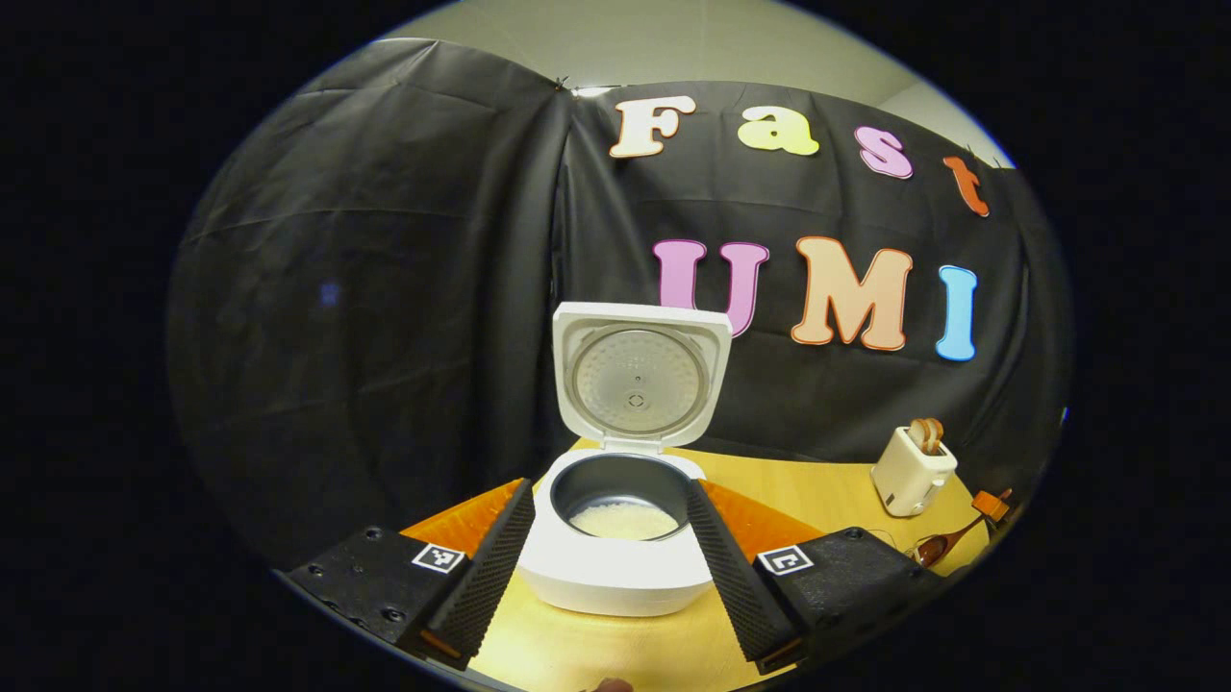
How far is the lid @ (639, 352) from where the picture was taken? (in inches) 15.1 in
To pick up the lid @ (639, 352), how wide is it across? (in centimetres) 22.0 cm
